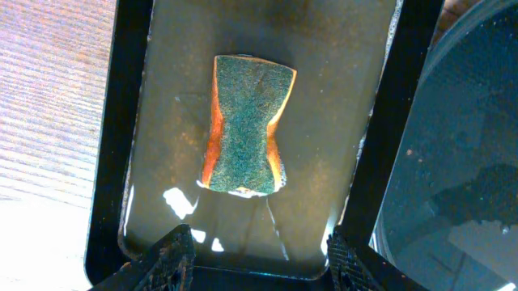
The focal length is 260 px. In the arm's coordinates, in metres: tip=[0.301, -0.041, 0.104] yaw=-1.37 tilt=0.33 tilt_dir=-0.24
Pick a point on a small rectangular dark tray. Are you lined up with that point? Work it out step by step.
Small rectangular dark tray: pixel (162, 96)
Going straight down, the gripper lands at: (242, 176)
Gap right in the image: about -0.056 m
Gap up in the image: about 0.052 m
Image right, in the arm's axes = (cos(yaw), sin(yaw)) = (cos(-1.37), sin(-1.37)) = (0.199, -0.980)
Image up, in the arm's axes = (-sin(yaw), cos(yaw)) = (0.980, 0.199)
Move = gap right * image right + gap up * image up = -0.056 * (0.199, -0.980) + 0.052 * (0.980, 0.199) = (0.040, 0.065) m
Goal = tip + move = (0.301, -0.041) + (0.040, 0.065) = (0.341, 0.024) m
Length of the move = sqrt(0.040^2 + 0.065^2) = 0.076 m
Lined up (within 0.02 m)? 0.076 >= 0.02, so no
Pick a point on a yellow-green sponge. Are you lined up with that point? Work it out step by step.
Yellow-green sponge: pixel (245, 125)
Going straight down, the gripper lands at: (242, 176)
Gap right in the image: about 0.002 m
Gap up in the image: about 0.033 m
Image right, in the arm's axes = (cos(yaw), sin(yaw)) = (cos(-1.37), sin(-1.37)) = (0.199, -0.980)
Image up, in the arm's axes = (-sin(yaw), cos(yaw)) = (0.980, 0.199)
Move = gap right * image right + gap up * image up = 0.002 * (0.199, -0.980) + 0.033 * (0.980, 0.199) = (0.033, 0.005) m
Goal = tip + move = (0.301, -0.041) + (0.033, 0.005) = (0.334, -0.036) m
Length of the move = sqrt(0.033^2 + 0.005^2) = 0.033 m
Lined up (within 0.02 m)? 0.033 >= 0.02, so no
